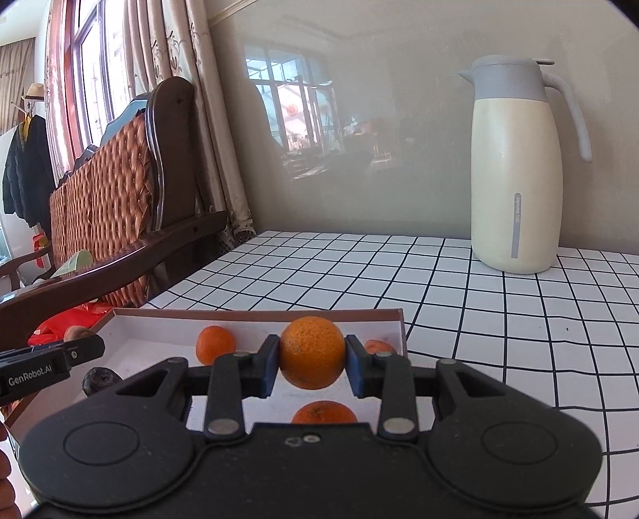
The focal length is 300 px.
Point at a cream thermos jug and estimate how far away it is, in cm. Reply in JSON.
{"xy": [515, 153], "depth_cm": 26.0}
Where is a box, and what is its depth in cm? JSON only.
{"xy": [138, 337], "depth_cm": 31.4}
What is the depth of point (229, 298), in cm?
39.6
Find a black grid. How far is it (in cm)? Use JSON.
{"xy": [558, 334], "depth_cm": 20.8}
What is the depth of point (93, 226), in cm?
78.2
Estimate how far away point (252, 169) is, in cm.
64.2
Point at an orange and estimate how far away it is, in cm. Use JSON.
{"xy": [311, 343], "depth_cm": 12.3}
